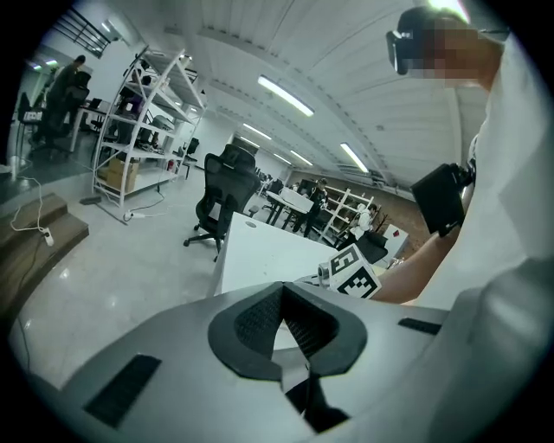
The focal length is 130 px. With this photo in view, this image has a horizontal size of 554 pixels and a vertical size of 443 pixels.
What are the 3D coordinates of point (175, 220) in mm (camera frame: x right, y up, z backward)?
(-1441, -16, -1524)

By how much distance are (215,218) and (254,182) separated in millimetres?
508

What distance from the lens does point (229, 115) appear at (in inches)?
165.44

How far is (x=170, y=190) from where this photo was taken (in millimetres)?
2163

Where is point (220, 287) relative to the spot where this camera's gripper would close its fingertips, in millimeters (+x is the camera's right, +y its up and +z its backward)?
(-137, -96, -140)

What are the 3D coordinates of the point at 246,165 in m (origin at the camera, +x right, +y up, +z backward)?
(-0.264, 0.419, -0.966)

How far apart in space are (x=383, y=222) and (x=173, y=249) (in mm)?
4666

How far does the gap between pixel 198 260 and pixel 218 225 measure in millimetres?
455

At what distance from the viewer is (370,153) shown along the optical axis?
2.553 m

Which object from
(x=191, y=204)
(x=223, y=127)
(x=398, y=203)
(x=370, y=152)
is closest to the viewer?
(x=191, y=204)

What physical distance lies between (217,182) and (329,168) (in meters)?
5.221

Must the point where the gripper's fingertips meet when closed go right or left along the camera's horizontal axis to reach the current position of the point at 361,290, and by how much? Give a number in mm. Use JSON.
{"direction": "right", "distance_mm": 115}

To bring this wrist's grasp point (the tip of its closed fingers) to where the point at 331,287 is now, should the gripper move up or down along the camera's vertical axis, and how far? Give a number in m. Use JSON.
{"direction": "down", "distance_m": 0.048}

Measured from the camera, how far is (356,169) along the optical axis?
3.861m

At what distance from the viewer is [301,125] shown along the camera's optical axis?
3.342 meters

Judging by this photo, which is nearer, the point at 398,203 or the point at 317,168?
the point at 398,203

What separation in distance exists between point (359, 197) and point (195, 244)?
423.1cm

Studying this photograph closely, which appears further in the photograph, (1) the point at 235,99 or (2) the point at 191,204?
(1) the point at 235,99

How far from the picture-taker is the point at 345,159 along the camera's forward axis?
13.179 ft

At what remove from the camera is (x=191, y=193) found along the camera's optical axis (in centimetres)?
263.0

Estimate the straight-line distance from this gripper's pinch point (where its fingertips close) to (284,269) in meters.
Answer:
0.325

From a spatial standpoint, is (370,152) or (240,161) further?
(370,152)

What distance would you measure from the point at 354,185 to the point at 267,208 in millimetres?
3428

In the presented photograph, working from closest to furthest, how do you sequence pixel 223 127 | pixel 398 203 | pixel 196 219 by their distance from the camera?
pixel 196 219
pixel 398 203
pixel 223 127

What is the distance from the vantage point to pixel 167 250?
1.055 metres

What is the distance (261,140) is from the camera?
514.4 centimetres

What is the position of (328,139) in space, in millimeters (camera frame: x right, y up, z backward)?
(1437, 2359, -3411)
